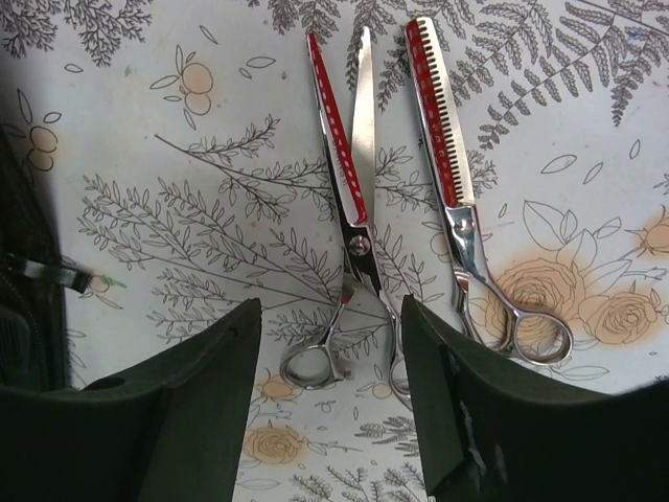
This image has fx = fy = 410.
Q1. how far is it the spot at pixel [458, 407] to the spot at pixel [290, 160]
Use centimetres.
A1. 10.0 centimetres

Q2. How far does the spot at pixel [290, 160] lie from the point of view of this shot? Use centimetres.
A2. 14.6 centimetres

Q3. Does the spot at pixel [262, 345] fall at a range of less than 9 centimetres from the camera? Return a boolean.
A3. false

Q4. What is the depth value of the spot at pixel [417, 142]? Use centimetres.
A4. 14.3 centimetres

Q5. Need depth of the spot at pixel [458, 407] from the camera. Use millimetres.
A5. 82 millimetres

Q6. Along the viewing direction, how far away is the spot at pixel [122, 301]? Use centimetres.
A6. 17.2 centimetres

